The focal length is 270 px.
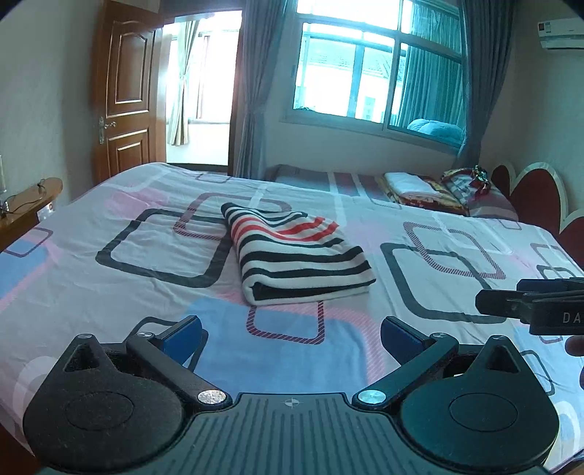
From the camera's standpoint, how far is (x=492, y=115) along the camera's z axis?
5.809 feet

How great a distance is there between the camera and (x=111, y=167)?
1637mm

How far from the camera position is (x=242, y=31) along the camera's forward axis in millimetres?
1543

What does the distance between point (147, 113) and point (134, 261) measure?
2.080m

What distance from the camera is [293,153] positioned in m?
2.143

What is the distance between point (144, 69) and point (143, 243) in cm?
205.1

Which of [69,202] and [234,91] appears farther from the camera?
[234,91]

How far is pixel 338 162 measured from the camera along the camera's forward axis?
218.3cm

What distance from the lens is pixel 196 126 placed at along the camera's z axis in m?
3.430

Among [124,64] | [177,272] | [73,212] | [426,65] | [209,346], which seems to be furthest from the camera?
[426,65]

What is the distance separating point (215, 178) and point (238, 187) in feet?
0.403

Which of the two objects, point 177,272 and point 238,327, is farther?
point 177,272

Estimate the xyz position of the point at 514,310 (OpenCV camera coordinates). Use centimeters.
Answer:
(15.1, 4.0, 13.7)

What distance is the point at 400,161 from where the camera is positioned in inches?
84.96

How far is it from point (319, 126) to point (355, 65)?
0.688 meters

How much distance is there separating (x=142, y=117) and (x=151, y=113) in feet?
0.467

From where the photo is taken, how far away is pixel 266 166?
2.175 metres

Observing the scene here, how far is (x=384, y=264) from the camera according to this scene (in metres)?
0.547

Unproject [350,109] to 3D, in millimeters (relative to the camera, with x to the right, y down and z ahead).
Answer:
(505, -1241, 2110)

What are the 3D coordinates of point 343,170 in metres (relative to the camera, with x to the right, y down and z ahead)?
(0.429, -0.688, 2.218)

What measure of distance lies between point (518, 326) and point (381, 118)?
2.169 metres

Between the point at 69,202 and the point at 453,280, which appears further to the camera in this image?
the point at 69,202

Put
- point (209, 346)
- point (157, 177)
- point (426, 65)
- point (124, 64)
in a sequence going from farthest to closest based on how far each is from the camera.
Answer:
point (426, 65) → point (124, 64) → point (157, 177) → point (209, 346)
